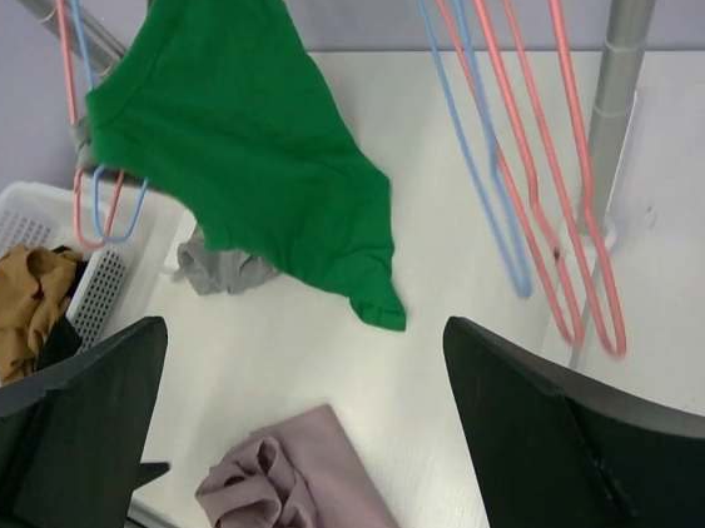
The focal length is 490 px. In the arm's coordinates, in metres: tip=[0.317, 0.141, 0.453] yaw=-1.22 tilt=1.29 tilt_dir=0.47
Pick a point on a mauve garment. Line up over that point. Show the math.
Mauve garment: at (292, 493)
Where the gripper would land: (458, 425)
Offset right in the picture ≈ -0.179 m
Offset up in the picture ≈ -0.068 m
Picture right, in the arm's axes = (cos(yaw), sin(yaw)) = (cos(-1.22), sin(-1.22)) = (0.344, -0.939)
Picture up, in the arm's axes = (-sin(yaw), cos(yaw)) = (0.939, 0.344)
Move = offset right × picture right + offset up × picture up = -0.179 × (0.344, -0.939) + (-0.068) × (0.939, 0.344) = (-0.125, 0.145) m
New position = tip + move = (0.317, 0.141) + (-0.125, 0.145) = (0.192, 0.286) m
Distance to move = √((-0.125)² + 0.145²) = 0.191 m
Lined up before moving (within 0.02 m)? 0.191 ≥ 0.02, so no
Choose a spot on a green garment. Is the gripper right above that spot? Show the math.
Green garment: at (217, 109)
Where the gripper would land: (458, 425)
Offset right in the picture ≈ -0.162 m
Offset up in the picture ≈ 0.272 m
Picture right, in the arm's axes = (cos(yaw), sin(yaw)) = (cos(-1.22), sin(-1.22)) = (0.344, -0.939)
Picture up, in the arm's axes = (-sin(yaw), cos(yaw)) = (0.939, 0.344)
Move = offset right × picture right + offset up × picture up = -0.162 × (0.344, -0.939) + 0.272 × (0.939, 0.344) = (0.200, 0.246) m
New position = tip + move = (0.317, 0.141) + (0.200, 0.246) = (0.517, 0.387) m
Distance to move = √(0.200² + 0.246²) = 0.317 m
Lined up (within 0.02 m)? 0.317 ≥ 0.02, so no
